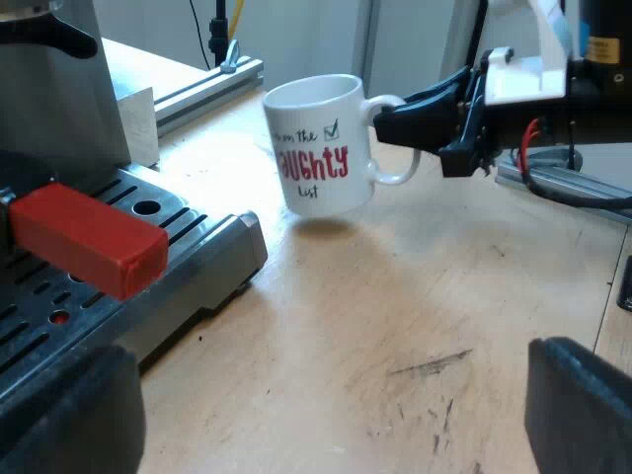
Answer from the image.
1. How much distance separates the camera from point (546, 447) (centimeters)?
about 11.1 cm
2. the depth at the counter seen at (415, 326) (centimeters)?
about 44.1 cm
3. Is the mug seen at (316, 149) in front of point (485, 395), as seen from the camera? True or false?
false
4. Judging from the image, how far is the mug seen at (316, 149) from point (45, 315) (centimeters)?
about 22.6 cm
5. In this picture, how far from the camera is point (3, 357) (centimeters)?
about 31.3 cm
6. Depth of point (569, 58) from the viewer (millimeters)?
about 382 mm
